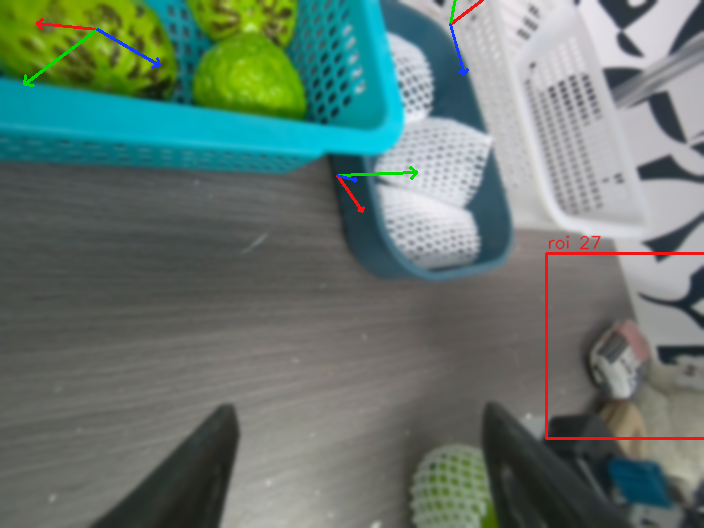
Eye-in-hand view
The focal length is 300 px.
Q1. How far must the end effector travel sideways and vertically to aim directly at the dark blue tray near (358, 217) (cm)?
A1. right by 0.4 cm and up by 0.5 cm

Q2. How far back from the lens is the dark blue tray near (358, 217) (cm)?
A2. around 23.4 cm

